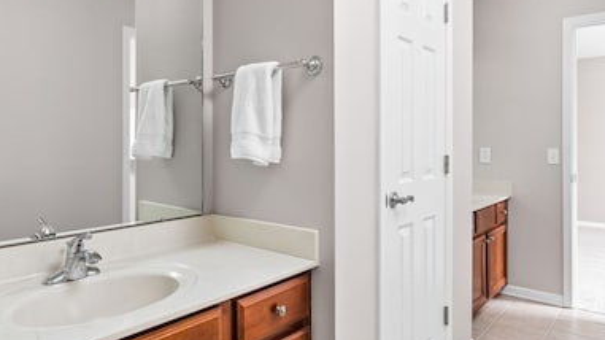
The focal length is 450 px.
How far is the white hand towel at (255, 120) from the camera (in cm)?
162.9
